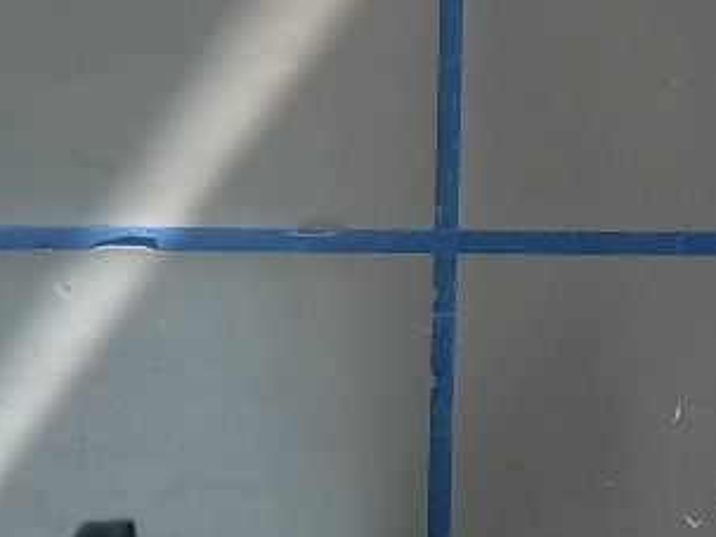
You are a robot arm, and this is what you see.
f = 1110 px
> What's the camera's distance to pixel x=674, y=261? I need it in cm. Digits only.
45.0
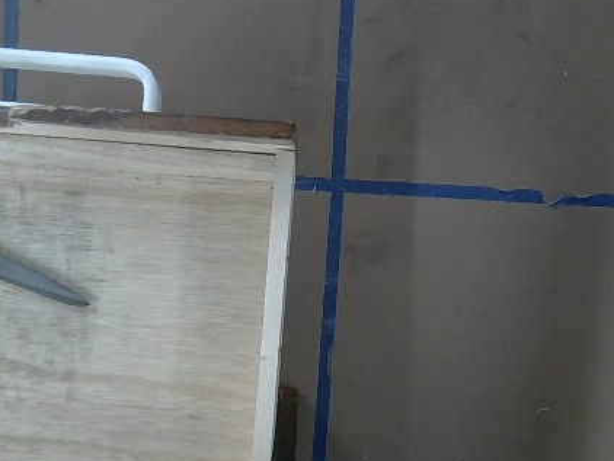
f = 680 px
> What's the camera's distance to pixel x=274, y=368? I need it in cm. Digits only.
35.3
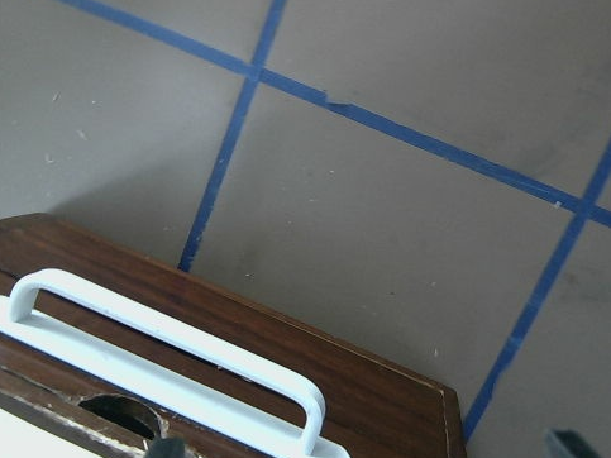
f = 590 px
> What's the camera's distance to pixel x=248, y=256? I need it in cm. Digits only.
44.1
